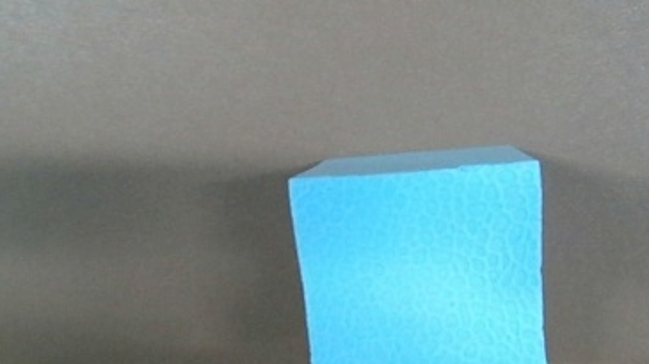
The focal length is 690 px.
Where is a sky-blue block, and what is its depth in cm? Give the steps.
Pixel: (416, 244)
Edges: (302, 284), (540, 275)
Span in the image = √((540 - 302)² + (284 - 275)²) = 238 px
Physical span ≈ 5.5 cm
Distance from the camera = focal length · physical span / span in the image = 690 · 5.5 / 238 = 15.9 cm
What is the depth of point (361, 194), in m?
0.158
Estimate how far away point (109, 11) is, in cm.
21.9
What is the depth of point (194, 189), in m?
0.223
